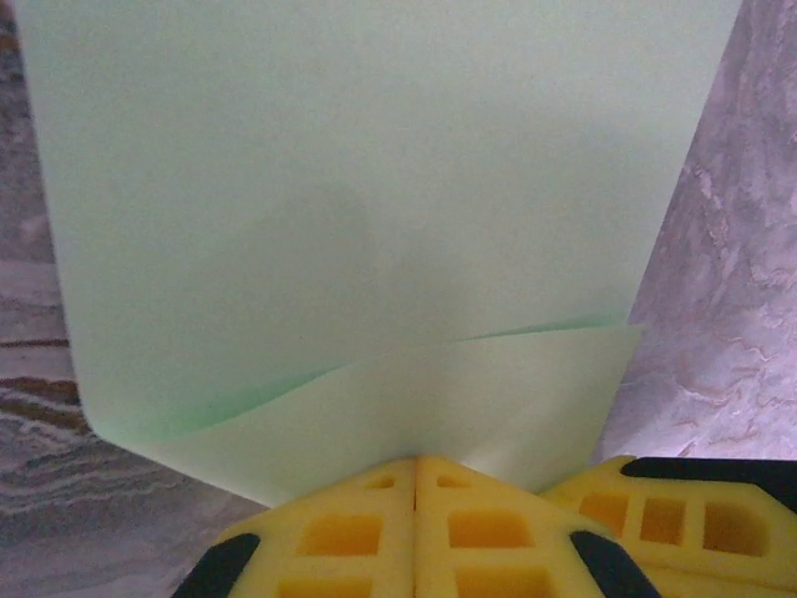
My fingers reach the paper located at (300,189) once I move 0.5 inches to the left, 2.3 inches up and 0.4 inches back.
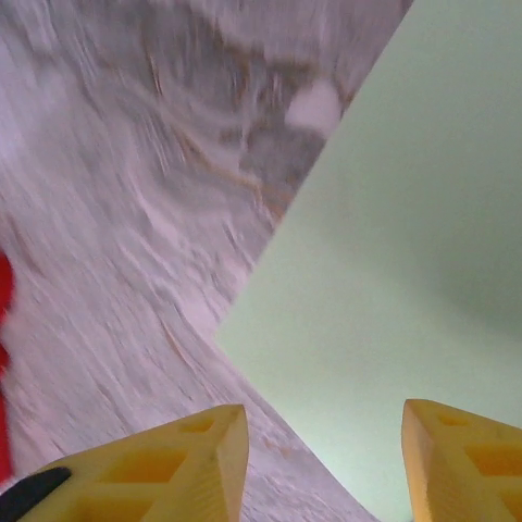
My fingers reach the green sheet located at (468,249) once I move 1.7 inches to the right, 0.9 inches up and 1.8 inches forward.
